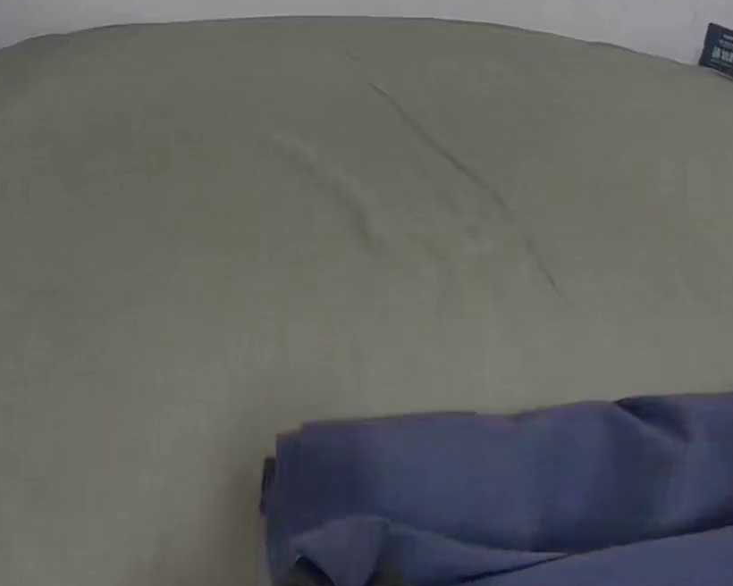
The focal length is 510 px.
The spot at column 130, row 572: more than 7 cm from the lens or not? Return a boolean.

True

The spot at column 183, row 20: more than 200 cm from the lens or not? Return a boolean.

False

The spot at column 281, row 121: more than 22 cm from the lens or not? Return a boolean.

True

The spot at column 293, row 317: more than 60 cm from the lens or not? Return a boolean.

False

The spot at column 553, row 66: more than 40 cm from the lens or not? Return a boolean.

True

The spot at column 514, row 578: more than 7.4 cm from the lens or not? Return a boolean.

True

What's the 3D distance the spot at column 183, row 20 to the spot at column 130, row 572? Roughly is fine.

Estimated: 109 cm.

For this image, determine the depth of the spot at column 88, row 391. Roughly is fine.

Estimated at 21 cm.

